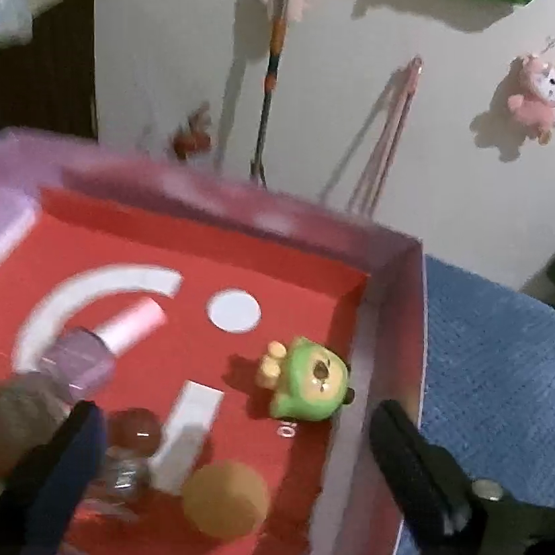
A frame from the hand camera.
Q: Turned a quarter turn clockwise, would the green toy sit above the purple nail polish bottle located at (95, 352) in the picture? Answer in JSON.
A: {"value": "no"}
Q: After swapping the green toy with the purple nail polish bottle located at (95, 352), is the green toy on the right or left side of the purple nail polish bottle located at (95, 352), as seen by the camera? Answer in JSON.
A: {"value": "left"}
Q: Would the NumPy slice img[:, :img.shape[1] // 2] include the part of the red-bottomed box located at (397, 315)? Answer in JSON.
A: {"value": "no"}
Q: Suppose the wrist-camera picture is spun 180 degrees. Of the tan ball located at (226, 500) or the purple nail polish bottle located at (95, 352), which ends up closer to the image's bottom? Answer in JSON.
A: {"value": "the purple nail polish bottle"}
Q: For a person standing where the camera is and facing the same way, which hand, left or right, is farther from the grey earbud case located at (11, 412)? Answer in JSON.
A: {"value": "right"}
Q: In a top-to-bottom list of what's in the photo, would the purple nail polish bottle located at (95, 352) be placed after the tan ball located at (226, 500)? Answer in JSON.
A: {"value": "no"}
